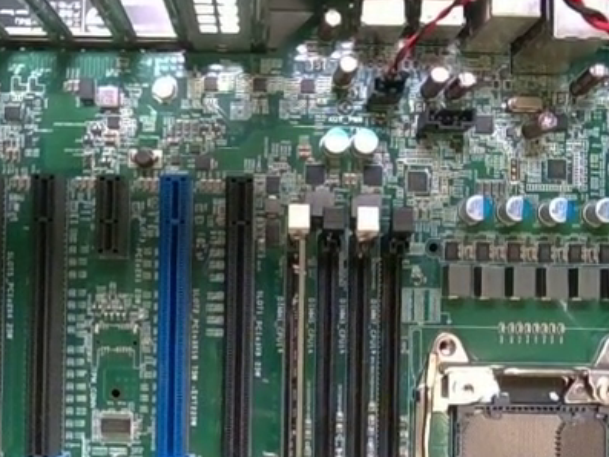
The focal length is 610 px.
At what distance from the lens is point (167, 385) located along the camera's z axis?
0.605ft

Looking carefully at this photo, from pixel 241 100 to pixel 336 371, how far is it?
0.094 m

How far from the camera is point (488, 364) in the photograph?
0.650 ft

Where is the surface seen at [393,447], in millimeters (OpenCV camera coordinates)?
(29, 71, 192)

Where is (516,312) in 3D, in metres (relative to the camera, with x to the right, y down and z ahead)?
(0.069, 0.028, 0.201)

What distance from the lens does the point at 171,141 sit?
200 mm

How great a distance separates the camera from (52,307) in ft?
0.617

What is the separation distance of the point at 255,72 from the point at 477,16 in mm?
71

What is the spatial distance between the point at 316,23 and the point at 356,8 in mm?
15

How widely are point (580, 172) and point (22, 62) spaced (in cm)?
18.9

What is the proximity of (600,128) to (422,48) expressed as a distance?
0.065 metres

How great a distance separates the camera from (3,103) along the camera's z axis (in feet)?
0.645

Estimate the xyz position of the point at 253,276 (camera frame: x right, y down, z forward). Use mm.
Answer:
(-17, 16, 196)

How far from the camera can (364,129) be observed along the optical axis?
0.196 metres

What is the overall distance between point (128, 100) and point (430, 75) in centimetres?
9.8

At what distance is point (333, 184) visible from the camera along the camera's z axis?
20.2 cm

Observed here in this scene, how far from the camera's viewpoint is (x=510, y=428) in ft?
0.642

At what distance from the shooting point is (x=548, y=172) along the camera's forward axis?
206 mm
